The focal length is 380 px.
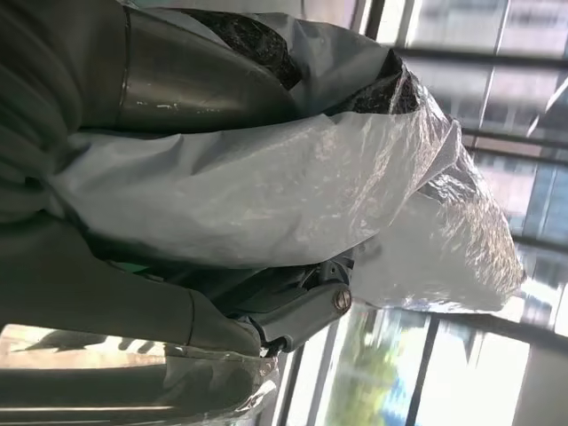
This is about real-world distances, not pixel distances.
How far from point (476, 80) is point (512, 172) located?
2.302ft

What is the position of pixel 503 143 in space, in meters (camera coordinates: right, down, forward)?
(1.448, -0.460, 2.404)

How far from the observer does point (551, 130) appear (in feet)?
7.487

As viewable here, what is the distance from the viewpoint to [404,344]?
2.555 meters

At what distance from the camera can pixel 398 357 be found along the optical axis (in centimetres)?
256.4

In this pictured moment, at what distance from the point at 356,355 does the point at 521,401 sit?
1.061 metres

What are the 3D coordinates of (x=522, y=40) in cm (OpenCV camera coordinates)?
(160.0, -116.1, 243.8)

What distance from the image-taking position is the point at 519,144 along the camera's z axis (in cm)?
235.8

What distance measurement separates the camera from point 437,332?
245.4cm

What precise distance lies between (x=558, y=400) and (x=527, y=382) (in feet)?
0.585

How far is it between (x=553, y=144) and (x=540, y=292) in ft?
3.061

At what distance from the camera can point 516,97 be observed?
7.899 feet

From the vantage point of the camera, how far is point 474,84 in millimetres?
2549

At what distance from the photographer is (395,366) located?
8.405 ft

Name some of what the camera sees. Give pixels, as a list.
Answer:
- package (311, 186)
